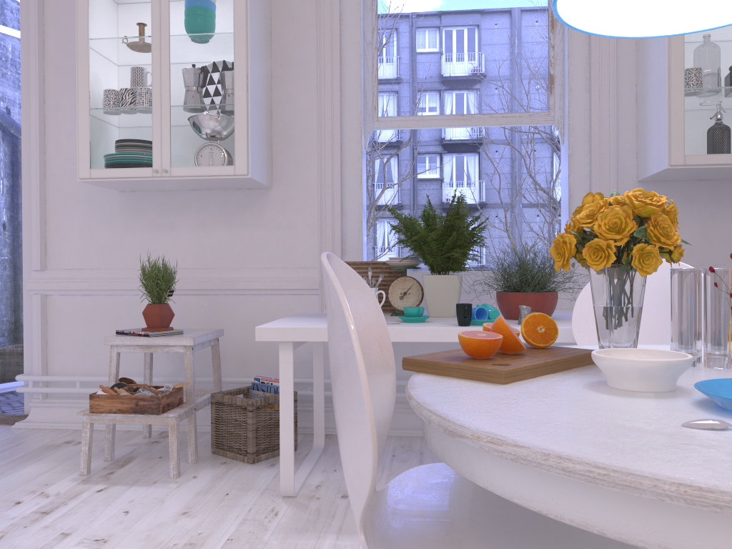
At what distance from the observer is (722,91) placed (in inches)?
104

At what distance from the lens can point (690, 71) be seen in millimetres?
2650

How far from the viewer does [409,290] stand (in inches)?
107

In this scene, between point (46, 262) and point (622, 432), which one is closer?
point (622, 432)

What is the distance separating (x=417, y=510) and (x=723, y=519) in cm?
55

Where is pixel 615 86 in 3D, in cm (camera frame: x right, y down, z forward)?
(120, -90, 304)

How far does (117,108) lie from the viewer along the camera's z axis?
2.90m

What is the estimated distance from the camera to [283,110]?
3.23 meters

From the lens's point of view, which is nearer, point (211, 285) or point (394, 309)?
point (394, 309)

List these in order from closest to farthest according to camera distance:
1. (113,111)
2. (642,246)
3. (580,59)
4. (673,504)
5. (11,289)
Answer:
1. (673,504)
2. (642,246)
3. (113,111)
4. (580,59)
5. (11,289)

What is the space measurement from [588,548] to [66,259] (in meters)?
3.16

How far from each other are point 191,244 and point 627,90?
2.30m

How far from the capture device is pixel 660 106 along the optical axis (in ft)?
8.97

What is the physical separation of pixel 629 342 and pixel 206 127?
2194mm

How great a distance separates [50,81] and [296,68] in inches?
52.1

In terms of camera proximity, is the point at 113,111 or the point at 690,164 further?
the point at 113,111

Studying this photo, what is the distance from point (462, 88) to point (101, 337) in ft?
7.54

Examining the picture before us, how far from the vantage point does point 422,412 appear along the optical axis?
863 mm

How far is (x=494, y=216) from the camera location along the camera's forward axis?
642 centimetres

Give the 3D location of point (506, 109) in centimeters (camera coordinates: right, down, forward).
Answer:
(72, -85, 326)

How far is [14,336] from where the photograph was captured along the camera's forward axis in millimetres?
4252

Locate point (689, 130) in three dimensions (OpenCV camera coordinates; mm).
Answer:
(1354, -603, 2653)

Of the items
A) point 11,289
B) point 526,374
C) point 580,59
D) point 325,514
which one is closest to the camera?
point 526,374
